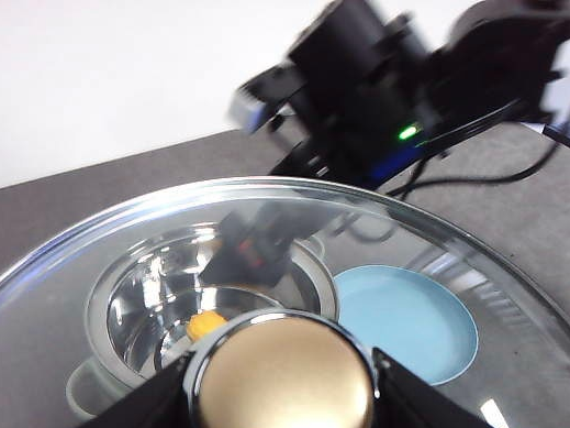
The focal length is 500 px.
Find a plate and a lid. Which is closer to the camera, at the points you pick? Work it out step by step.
Plate: pixel (395, 308), depth ≈ 65.3 cm
Lid: pixel (4, 384), depth ≈ 17.4 cm
Compare the depths: 17.4 < 65.3
Answer: lid
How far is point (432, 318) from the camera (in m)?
0.65
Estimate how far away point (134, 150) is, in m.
0.91
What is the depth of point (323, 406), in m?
0.10
